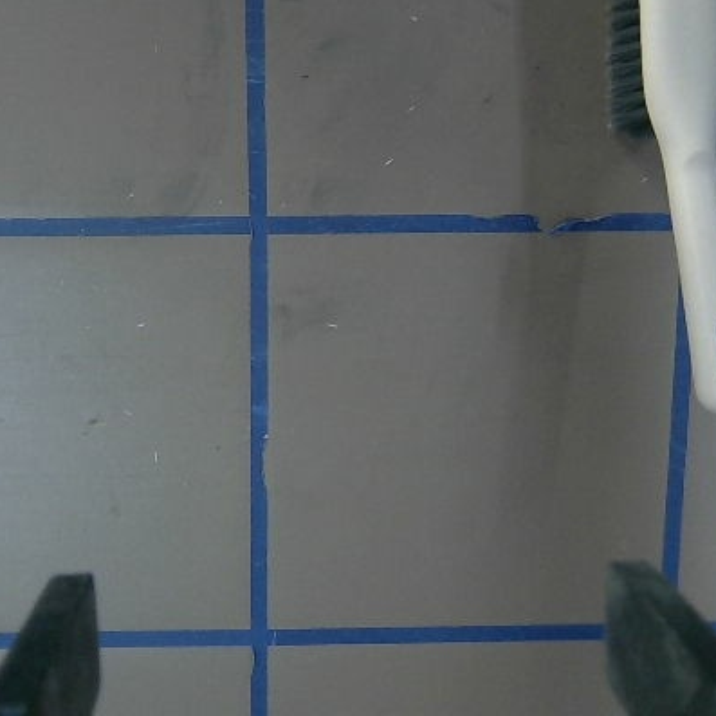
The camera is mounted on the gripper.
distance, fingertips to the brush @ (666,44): 0.33 meters
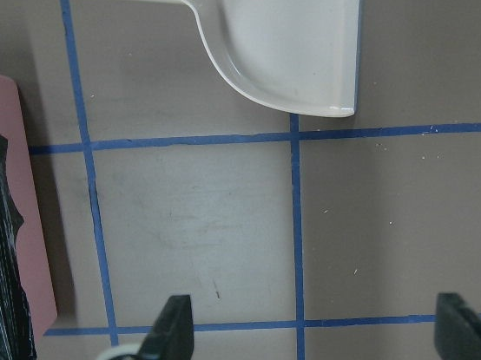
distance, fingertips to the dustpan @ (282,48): 0.35 meters
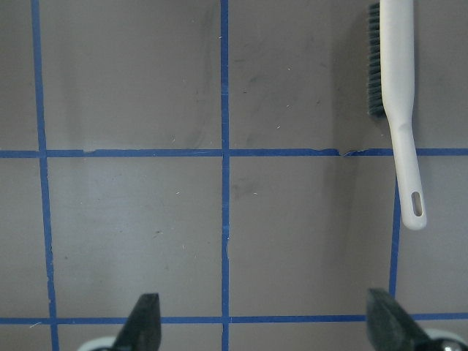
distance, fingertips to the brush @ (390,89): 0.32 meters
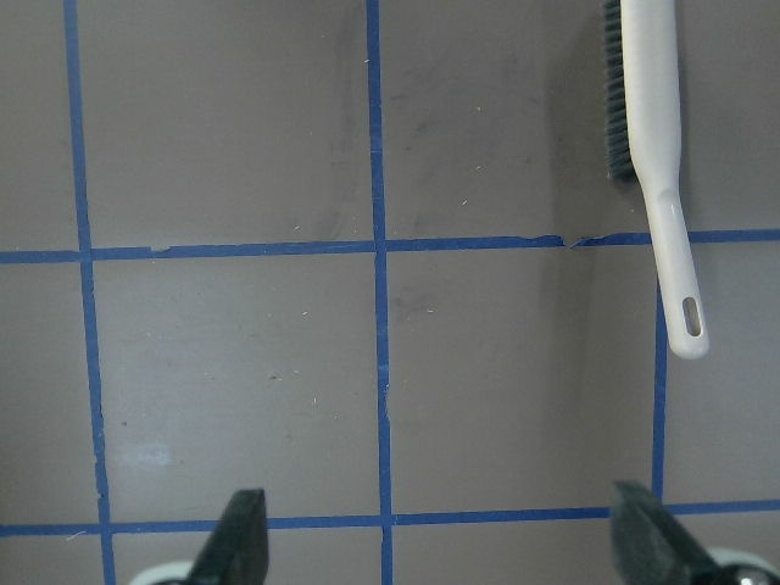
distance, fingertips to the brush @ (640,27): 0.38 meters
